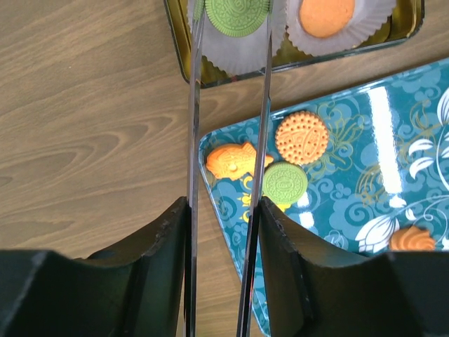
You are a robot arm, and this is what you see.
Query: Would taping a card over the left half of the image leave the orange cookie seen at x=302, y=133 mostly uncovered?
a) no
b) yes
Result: b) yes
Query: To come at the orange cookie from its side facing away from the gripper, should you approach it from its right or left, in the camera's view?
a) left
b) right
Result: b) right
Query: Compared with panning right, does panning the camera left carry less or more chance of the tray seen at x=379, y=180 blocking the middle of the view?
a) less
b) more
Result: a) less
